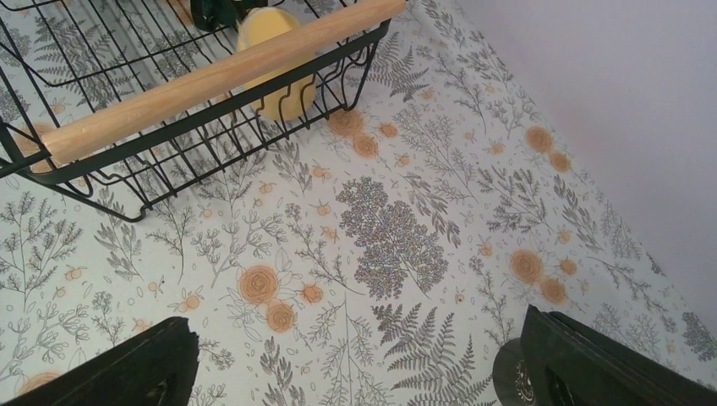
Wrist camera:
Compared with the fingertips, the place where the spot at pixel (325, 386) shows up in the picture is lower.
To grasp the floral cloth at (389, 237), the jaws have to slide right.
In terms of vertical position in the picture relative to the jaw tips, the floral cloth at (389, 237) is further up.
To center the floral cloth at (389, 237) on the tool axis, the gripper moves 2.3 centimeters to the right and 13.8 centimeters down.
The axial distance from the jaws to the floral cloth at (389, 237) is 28.8 centimeters.
